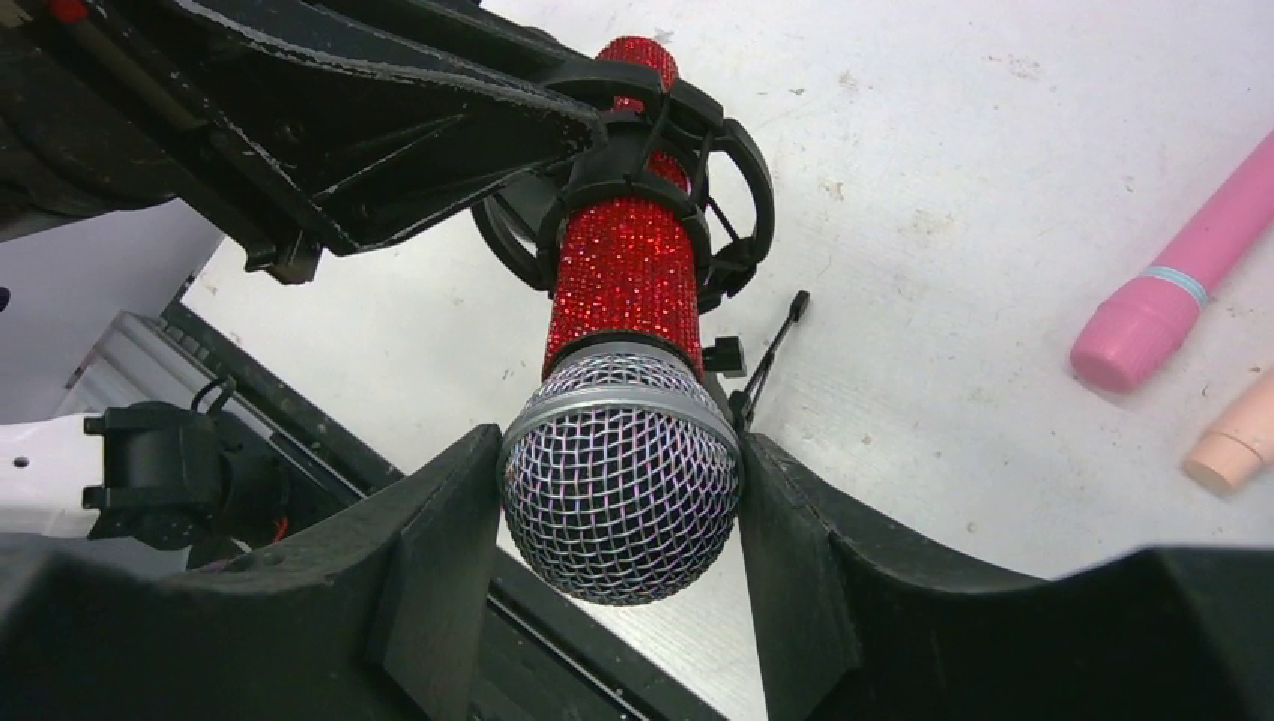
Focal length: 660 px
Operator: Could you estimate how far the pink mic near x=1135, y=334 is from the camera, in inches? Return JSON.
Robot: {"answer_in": 14.2}
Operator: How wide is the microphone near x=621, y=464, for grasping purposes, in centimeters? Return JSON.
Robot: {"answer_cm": 3.9}
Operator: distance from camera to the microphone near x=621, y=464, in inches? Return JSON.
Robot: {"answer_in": 4.6}
